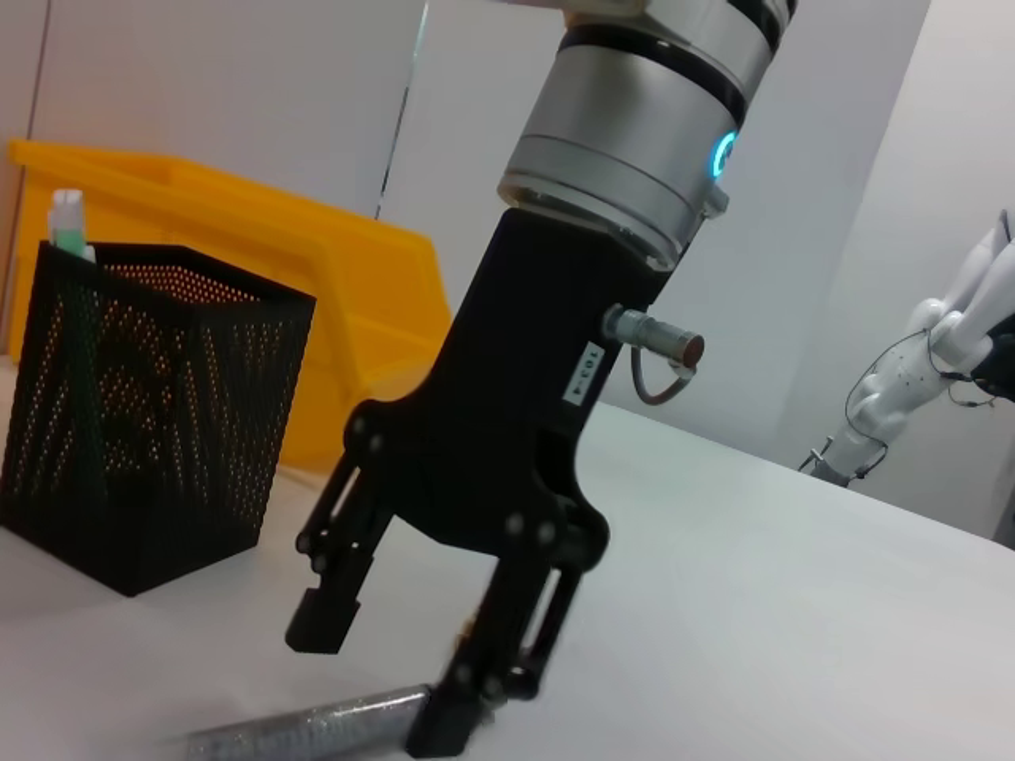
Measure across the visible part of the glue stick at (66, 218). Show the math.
Physical span ≈ 2.1 cm
Endpoints: (65, 190), (69, 250)
Apparent span = √((69 - 65)² + (250 - 190)²) = 60 px
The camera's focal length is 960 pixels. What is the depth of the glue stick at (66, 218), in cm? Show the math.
Depth = focal length × physical span / apparent span = 960 × 2.1 / 60 = 33.6 cm
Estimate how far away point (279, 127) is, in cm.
72.7
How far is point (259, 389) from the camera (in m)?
0.368
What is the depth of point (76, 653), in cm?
30.7
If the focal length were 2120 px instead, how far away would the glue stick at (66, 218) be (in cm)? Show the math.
Depth = focal length × physical span / apparent span = 2120 × 2.1 / 60 = 74.2 cm
